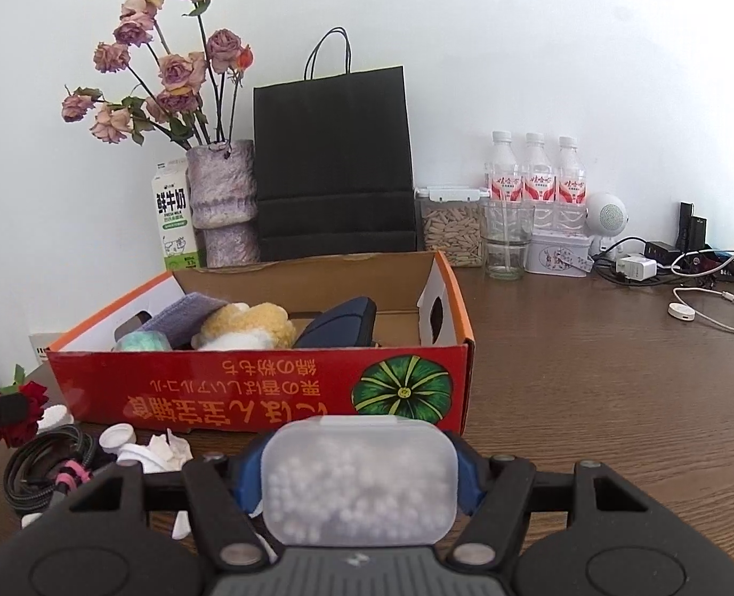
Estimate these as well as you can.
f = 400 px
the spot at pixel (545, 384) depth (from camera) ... 0.297 m
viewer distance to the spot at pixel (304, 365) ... 0.223 m
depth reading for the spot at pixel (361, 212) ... 0.618 m
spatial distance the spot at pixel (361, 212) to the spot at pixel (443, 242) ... 0.138 m
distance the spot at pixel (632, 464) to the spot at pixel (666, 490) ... 0.032 m
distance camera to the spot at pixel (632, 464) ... 0.196 m
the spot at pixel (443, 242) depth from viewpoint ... 0.622 m
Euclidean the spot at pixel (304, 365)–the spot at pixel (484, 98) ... 0.621 m
